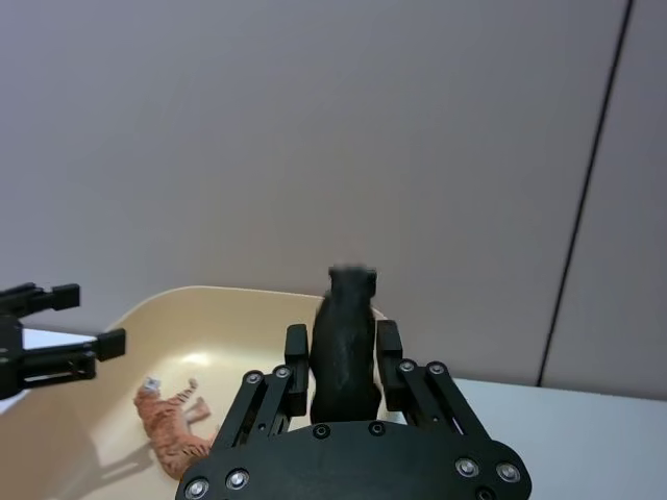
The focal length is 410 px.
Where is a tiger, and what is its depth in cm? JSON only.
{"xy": [177, 447], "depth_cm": 31.2}
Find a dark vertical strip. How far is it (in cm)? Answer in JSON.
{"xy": [598, 138], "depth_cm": 30.7}
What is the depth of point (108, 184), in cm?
39.0
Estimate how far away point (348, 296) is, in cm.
16.5
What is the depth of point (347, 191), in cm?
35.7
